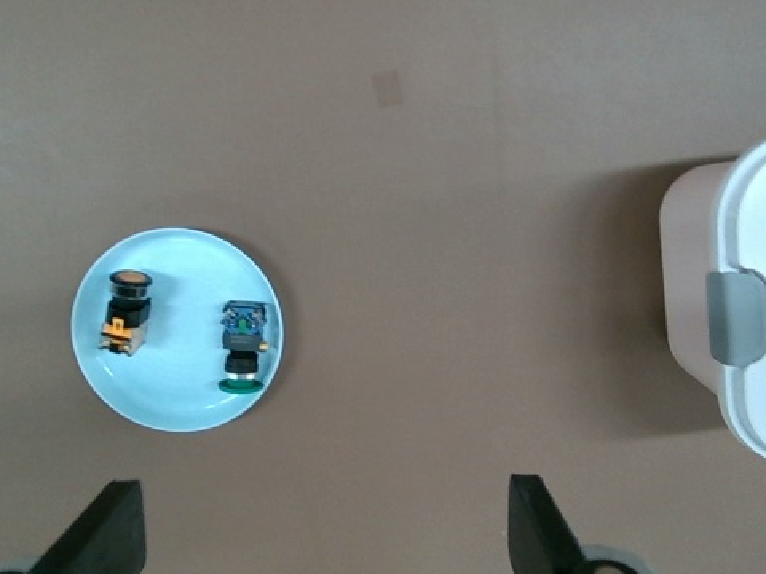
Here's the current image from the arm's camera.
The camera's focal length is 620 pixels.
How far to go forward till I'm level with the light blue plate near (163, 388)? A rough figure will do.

Looks like 40 centimetres.

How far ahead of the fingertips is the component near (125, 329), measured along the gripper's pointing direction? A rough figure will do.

The component near (125, 329): 36 centimetres.

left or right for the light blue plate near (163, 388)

Looks like left.

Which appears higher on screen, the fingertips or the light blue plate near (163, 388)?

In the image, the light blue plate near (163, 388) appears higher than the fingertips.

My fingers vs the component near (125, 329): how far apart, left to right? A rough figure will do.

Roughly 20 centimetres left for the component near (125, 329).

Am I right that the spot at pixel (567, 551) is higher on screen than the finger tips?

No.

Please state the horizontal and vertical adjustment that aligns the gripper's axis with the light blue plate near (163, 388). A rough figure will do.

It's 18 centimetres left and 10 centimetres down in the gripper's frame.

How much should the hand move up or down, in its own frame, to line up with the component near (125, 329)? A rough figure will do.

The up/down move of the end effector in its own frame that lines it up with the component near (125, 329) is 3 centimetres down.

